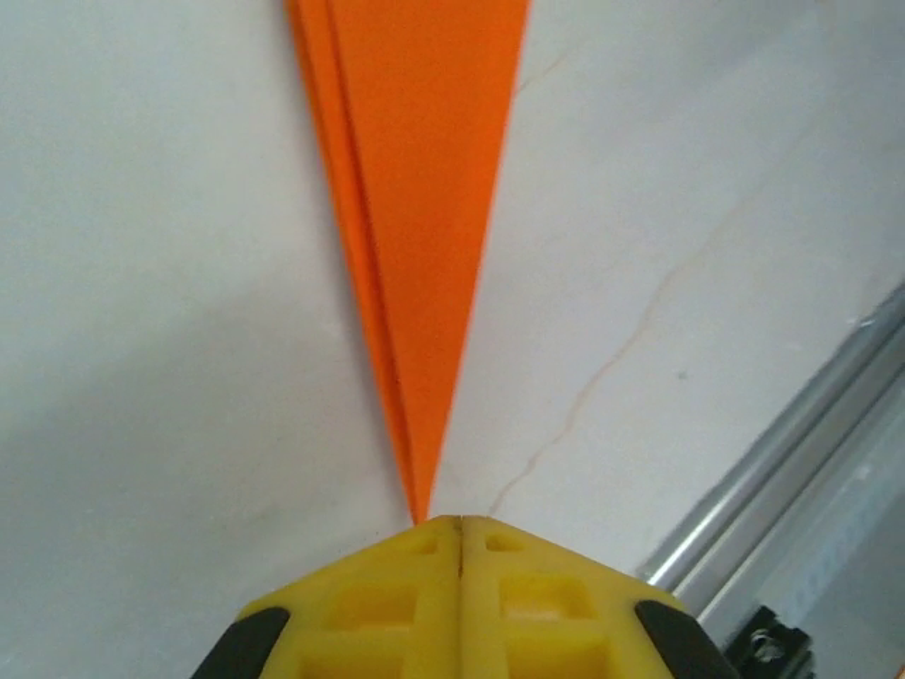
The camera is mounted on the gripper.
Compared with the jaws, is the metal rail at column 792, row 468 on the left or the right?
right
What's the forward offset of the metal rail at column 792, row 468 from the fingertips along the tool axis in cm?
10.4 cm
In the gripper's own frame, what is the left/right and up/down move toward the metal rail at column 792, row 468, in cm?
right 13.1 cm, down 6.8 cm
